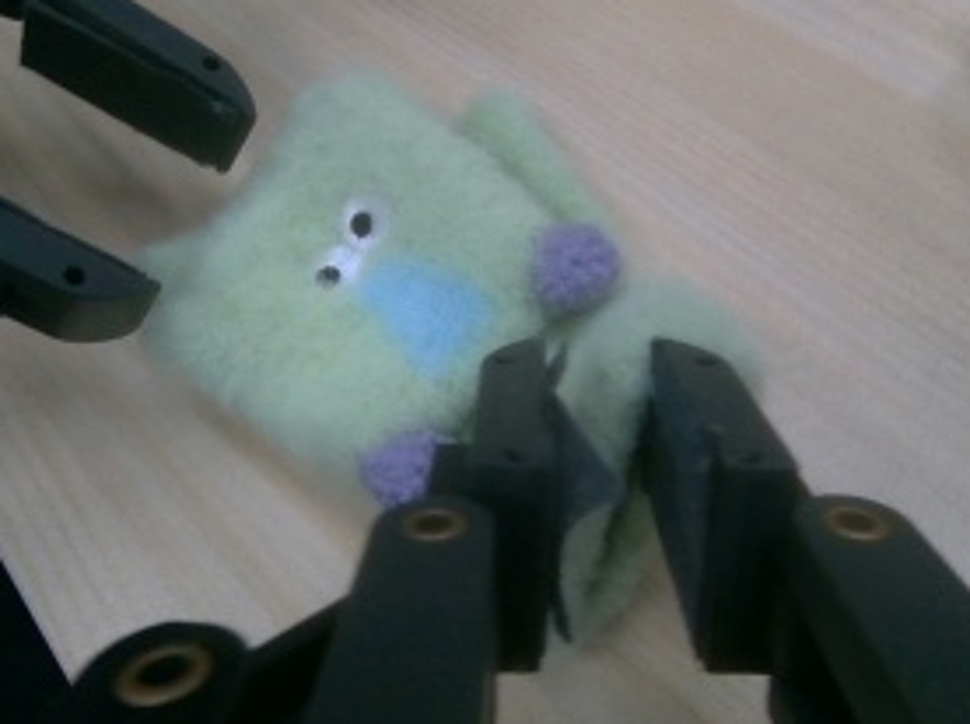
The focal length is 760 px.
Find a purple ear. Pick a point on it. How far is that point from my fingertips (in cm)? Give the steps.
Where the fingertips would meet: pixel (587, 408), depth ~ 11.2 cm
Purple ear: pixel (576, 257), depth ~ 10.3 cm
Ahead = object depth - fingertip depth = 10.3 - 11.2 = -0.9 cm
Right of the fingertips ~ -0.2 cm
Down from the fingertips ~ -2.1 cm
Total distance = sqrt(ahead**2 + right**2 + down**2) = sqrt((-0.9)**2 + (-0.2)**2 + (-2.1)**2) = 2.3 cm
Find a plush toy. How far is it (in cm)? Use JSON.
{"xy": [407, 250], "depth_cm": 11.7}
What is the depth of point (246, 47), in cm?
19.3
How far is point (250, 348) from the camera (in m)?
0.115
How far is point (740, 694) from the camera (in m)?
0.114
